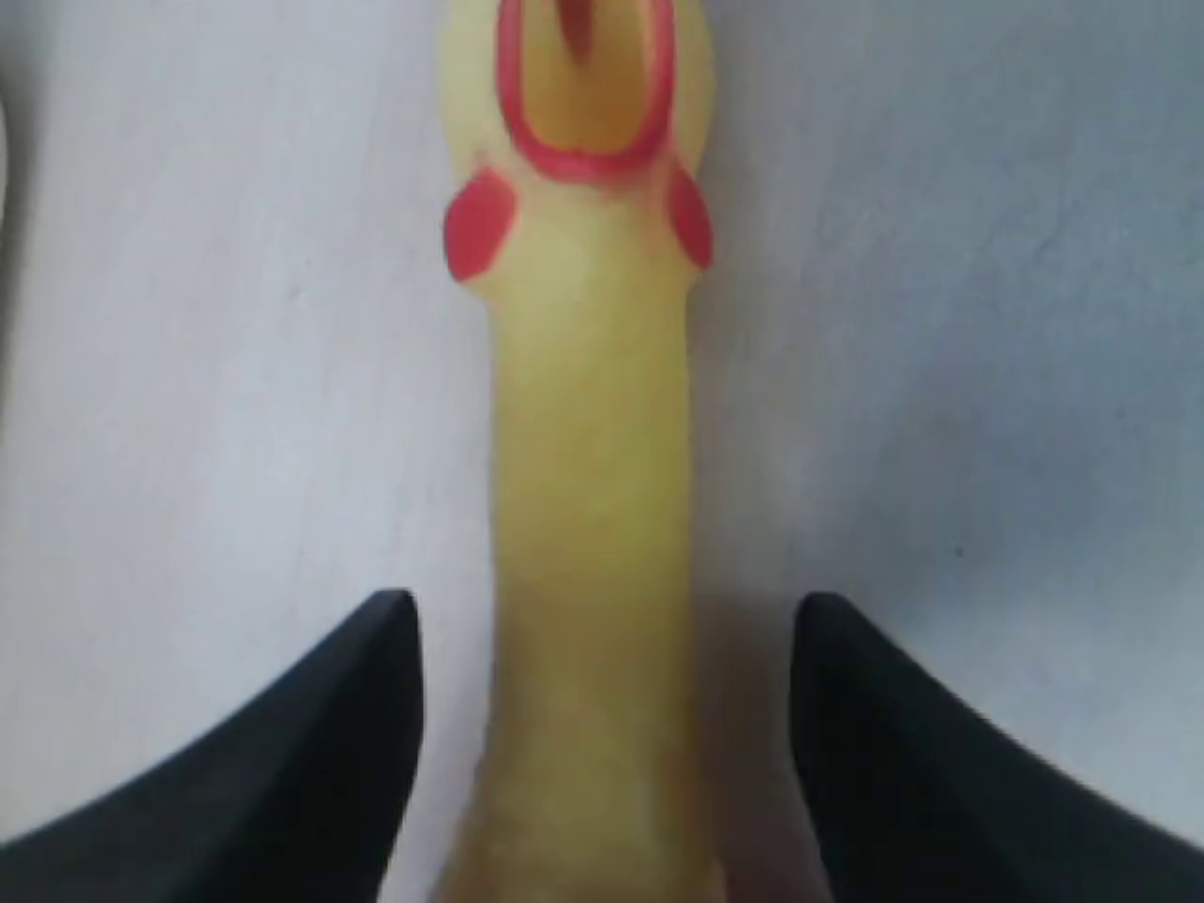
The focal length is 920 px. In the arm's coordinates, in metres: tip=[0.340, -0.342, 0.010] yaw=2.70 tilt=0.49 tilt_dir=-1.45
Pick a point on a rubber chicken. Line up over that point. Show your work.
Rubber chicken: pixel (574, 98)
Going straight down, the gripper lands at: (612, 656)
Offset right in the picture: about -0.001 m
Offset up in the picture: about 0.067 m
Picture right, in the arm's axes = (cos(yaw), sin(yaw)) = (cos(2.70), sin(2.70)) = (-0.904, 0.427)
Picture up, in the arm's axes = (-sin(yaw), cos(yaw)) = (-0.427, -0.904)
Move = offset right * picture right + offset up * picture up = -0.001 * (-0.904, 0.427) + 0.067 * (-0.427, -0.904) = (-0.028, -0.061) m
New position = tip + move = (0.340, -0.342) + (-0.028, -0.061) = (0.312, -0.403) m
Distance to move = sqrt((-0.028)^2 + (-0.061)^2) = 0.067 m
Lined up to begin with (within 0.02 m)? 0.067 >= 0.02, so no
